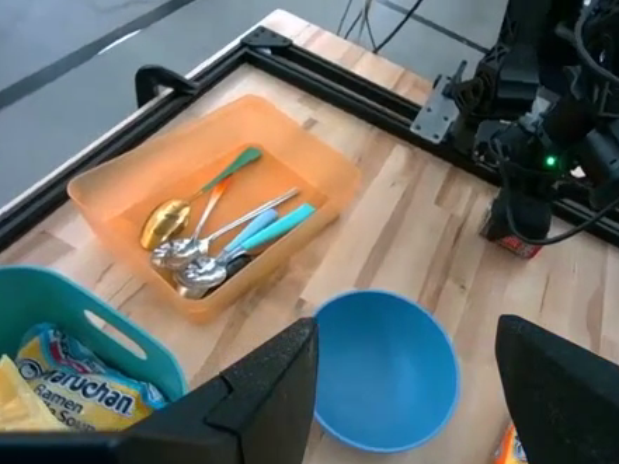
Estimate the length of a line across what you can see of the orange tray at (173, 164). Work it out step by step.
Real size ~ 25.6 cm
Edges: (124, 263), (300, 127)
Size in the image = sqrt((300 - 124)**2 + (263 - 127)**2) = 222 px
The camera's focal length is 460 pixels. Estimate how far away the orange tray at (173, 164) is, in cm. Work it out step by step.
Distance from the camera = focal length * real size / size in the image = 460 * 25.6 / 222 = 53.0 cm
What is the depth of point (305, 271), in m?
0.52
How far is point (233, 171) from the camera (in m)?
0.57
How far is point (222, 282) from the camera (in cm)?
46.7
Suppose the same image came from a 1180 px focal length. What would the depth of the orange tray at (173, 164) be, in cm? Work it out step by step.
Distance from the camera = focal length * real size / size in the image = 1180 * 25.6 / 222 = 136.1 cm
